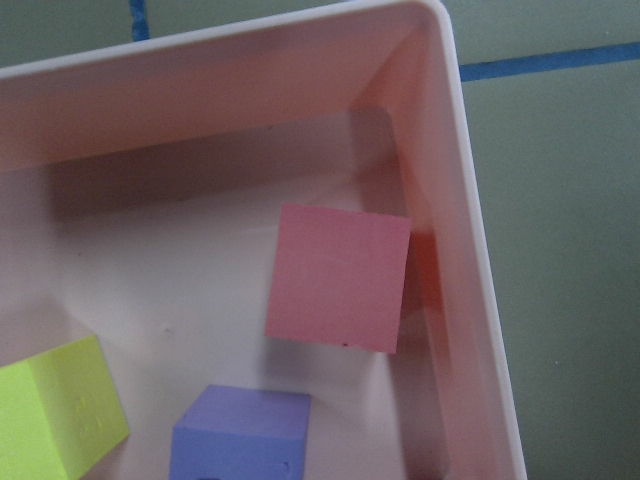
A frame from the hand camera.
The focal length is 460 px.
In the real world, how wide is the red block at pixel (341, 260)? Roughly is fine.
0.06 m
How far does the yellow-green block at pixel (63, 419) sit from the purple block at pixel (238, 434)? Roughly is fine.
0.09 m
